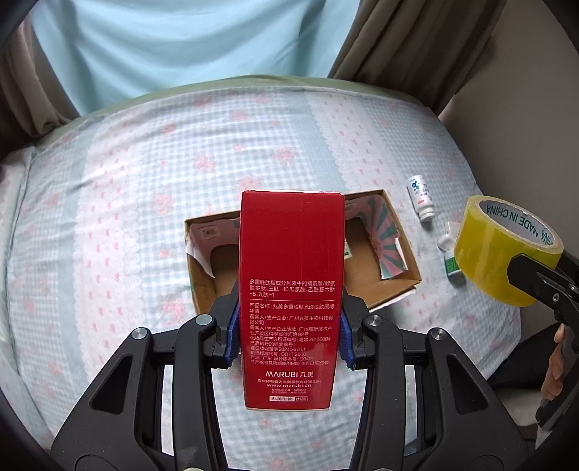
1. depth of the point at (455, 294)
40.3 centimetres
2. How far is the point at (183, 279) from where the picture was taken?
33.0 centimetres
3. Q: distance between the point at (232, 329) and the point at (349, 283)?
33.4 centimetres
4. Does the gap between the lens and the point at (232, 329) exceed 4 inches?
no
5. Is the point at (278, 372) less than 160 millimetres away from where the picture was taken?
yes
